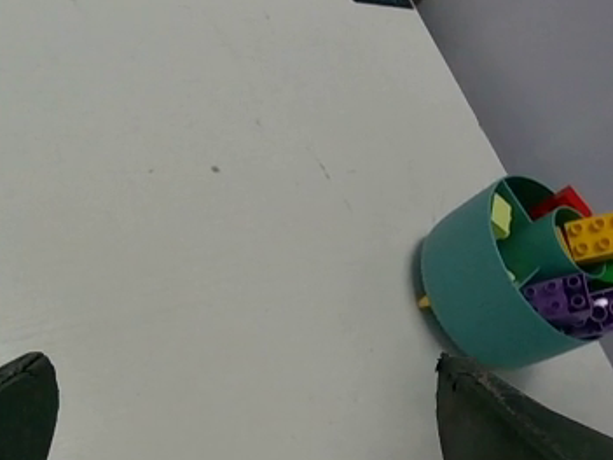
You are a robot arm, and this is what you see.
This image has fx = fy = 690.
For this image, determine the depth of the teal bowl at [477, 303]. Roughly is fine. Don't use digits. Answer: fifty-two centimetres
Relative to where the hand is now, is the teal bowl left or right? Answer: right
